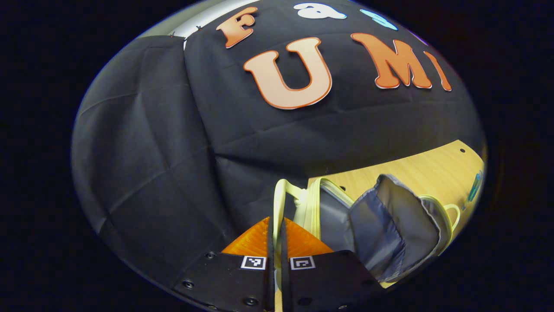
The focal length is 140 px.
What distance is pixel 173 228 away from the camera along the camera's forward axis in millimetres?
350

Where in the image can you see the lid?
[278,199]

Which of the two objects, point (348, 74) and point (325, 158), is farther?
point (325, 158)

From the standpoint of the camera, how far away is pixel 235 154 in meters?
0.663

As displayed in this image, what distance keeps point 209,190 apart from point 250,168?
24.4 centimetres

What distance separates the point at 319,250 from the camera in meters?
0.071

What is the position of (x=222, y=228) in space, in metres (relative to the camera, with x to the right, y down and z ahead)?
(-0.259, 0.373, 0.549)

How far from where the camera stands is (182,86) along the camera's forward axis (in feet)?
1.465

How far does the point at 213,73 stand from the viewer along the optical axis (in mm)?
473

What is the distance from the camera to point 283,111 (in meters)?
0.529

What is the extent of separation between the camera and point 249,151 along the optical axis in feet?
2.140

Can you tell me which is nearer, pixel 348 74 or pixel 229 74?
pixel 348 74

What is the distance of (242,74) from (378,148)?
0.710m

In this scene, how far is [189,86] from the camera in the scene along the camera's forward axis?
0.480 meters

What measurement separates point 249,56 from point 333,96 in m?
0.402

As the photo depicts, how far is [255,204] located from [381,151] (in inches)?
28.54

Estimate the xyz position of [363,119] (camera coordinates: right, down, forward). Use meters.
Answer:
(0.345, -0.178, 0.457)
